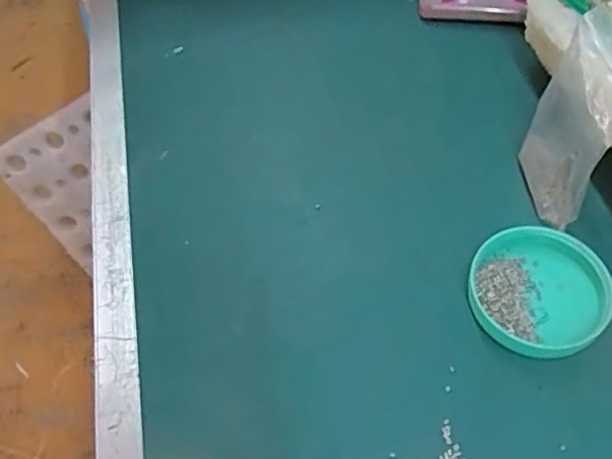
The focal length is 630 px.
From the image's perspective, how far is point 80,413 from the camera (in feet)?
3.413

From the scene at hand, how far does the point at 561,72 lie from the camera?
1.006 ft

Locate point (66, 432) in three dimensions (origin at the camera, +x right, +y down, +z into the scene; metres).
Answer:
(-0.381, 0.324, 1.030)

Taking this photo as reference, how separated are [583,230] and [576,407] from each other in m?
0.099

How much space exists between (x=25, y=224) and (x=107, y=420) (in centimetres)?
111.1

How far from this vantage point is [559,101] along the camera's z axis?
0.313m

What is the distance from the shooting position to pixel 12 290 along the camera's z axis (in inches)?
48.58

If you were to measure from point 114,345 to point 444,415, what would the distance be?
15.4 cm

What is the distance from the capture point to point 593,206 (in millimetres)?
334

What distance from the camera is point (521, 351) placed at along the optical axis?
28.9 cm

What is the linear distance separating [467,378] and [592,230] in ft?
0.378

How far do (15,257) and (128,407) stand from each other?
3.602 ft

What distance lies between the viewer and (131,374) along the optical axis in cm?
29.1

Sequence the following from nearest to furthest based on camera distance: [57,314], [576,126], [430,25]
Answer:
1. [576,126]
2. [430,25]
3. [57,314]

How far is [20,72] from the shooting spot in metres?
1.528

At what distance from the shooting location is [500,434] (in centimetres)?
26.9

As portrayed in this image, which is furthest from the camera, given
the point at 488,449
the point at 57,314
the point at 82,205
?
the point at 57,314

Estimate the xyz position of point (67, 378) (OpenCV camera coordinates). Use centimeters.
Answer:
(-39.7, 25.0, 107.7)

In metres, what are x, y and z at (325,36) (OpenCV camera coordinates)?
(0.014, -0.138, 0.453)

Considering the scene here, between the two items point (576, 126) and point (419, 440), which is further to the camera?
point (576, 126)

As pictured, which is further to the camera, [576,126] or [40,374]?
[40,374]

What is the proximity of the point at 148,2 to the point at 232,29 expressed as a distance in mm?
72

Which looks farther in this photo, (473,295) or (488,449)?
(473,295)
